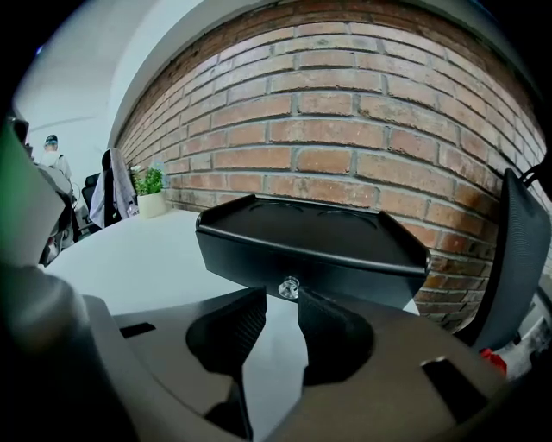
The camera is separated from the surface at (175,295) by 12 cm.
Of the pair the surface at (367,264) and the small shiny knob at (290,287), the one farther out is the small shiny knob at (290,287).
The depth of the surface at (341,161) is 23 cm.
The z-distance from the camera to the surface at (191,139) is 35 cm.
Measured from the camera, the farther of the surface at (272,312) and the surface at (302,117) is the surface at (302,117).
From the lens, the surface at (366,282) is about 9 cm away.
